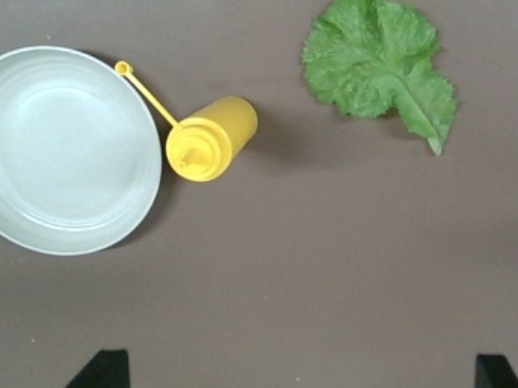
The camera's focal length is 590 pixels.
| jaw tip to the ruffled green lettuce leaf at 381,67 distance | 40 centimeters |
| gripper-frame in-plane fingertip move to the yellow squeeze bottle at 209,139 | Left 8 centimeters, then up 4 centimeters |
